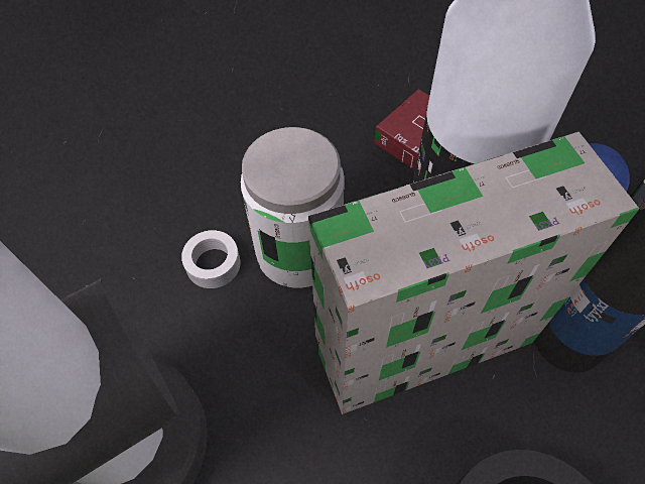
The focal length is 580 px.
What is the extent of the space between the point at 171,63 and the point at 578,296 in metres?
0.503

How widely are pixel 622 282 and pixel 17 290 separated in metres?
0.332

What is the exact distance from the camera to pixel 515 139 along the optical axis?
0.369m

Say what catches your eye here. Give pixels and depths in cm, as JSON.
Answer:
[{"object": "jar", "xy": [286, 198], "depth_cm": 41.1}, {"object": "box", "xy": [457, 265], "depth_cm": 30.2}]

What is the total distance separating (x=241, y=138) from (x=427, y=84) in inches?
8.48

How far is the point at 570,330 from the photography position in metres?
0.431

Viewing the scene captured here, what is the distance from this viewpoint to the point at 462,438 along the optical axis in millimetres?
452

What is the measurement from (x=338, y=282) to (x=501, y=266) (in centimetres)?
9.2

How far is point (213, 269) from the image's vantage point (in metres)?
0.509

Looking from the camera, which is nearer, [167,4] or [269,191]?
[269,191]

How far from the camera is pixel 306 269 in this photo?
0.487m

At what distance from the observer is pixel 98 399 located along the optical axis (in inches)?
11.90

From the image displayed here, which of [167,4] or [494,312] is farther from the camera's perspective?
[167,4]

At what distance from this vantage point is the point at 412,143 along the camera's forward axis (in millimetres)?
569

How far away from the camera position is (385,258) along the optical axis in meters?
0.305

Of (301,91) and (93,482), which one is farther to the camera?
(301,91)

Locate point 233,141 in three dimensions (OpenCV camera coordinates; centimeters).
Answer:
(-9.3, -10.4, 60.9)

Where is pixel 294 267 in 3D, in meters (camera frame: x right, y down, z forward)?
(-0.023, 0.021, 0.482)
